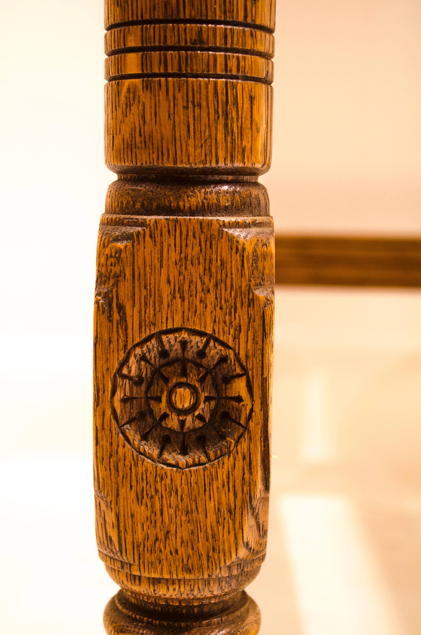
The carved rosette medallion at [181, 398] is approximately four centimetres in width.
